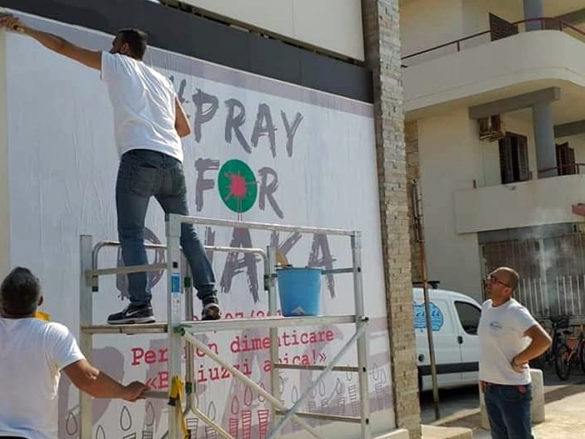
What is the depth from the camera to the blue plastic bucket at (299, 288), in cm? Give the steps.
Edges: (298, 267), (298, 316)
Actual size across the line of sight ≈ 32.3 cm
Size in the image = 316 − 267 = 49 px
Focal length ≈ 730 px
Distance = focal length × actual size ÷ size in the image = 730 × 32.3 ÷ 49 = 481.2 cm
